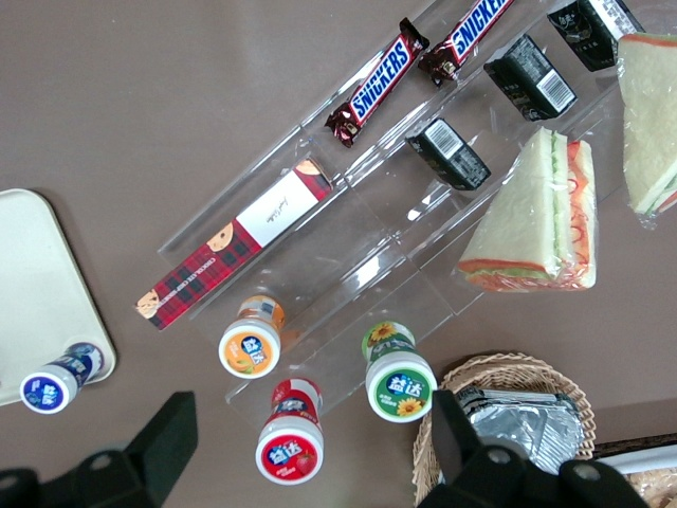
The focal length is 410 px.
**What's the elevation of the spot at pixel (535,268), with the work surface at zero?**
25.0 cm

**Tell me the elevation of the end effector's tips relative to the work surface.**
37.2 cm

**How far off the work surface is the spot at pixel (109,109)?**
0.0 cm

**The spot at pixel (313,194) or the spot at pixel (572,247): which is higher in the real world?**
the spot at pixel (572,247)

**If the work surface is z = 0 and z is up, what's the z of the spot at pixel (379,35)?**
0.0 cm

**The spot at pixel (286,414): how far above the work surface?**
20.9 cm

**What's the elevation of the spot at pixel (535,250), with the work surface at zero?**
24.5 cm

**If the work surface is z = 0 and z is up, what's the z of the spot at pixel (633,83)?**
16.8 cm

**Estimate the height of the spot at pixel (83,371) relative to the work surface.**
4.7 cm

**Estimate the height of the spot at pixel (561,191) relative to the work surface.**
20.6 cm

